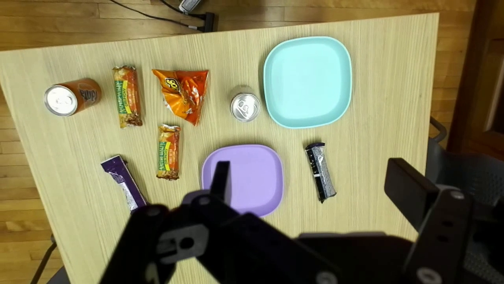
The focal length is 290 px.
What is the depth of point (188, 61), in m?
0.593
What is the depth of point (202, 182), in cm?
66.6
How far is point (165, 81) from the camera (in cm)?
53.5
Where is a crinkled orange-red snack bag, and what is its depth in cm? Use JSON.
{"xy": [182, 95], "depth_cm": 54.6}
